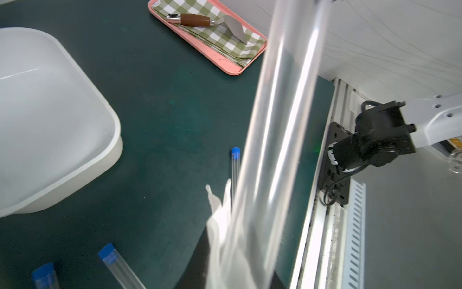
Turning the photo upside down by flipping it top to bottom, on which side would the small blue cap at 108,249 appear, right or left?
Left
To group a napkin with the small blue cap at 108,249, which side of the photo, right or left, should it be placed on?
Left
